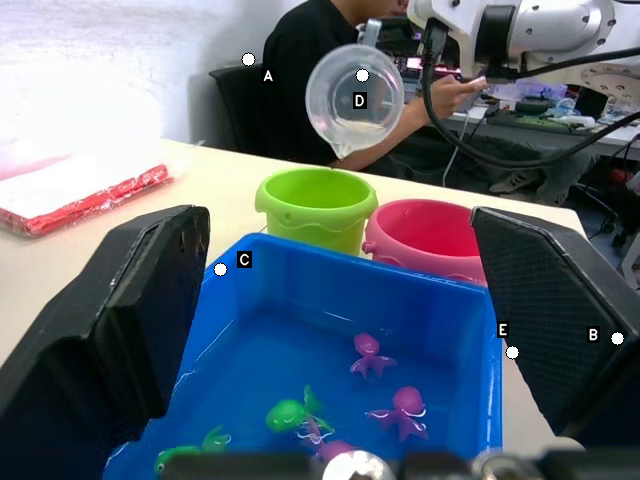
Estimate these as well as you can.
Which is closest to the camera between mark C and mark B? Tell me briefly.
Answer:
Looks like mark B.
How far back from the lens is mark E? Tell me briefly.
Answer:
Maybe 8.2 cm.
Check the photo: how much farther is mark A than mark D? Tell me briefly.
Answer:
About 70.4 cm further away.
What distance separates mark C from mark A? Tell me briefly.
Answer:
I'd say 96.9 cm.
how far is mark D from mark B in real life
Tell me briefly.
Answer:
The distance is about 37.2 cm.
